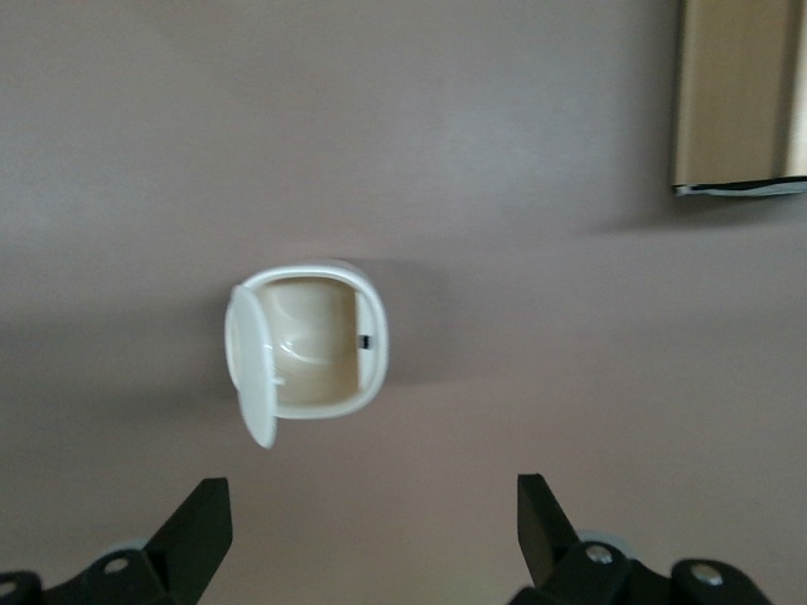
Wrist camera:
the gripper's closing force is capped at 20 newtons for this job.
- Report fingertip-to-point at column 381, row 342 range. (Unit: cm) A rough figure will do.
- 25 cm
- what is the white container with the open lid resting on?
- it's resting on a plain, greyish-beige surface.
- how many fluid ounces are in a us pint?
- there are 16 us fluid ounces in a us pint.
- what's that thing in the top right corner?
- a tan, boxy object with a dark bottom edge
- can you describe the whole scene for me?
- a small white container with its lid flipped open sits on a plain greyish-beige surface. a tan boxy object is partly visible in the top right, and two black gripper fingers poke in from the bottom corners.
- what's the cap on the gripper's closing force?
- 20 newtons
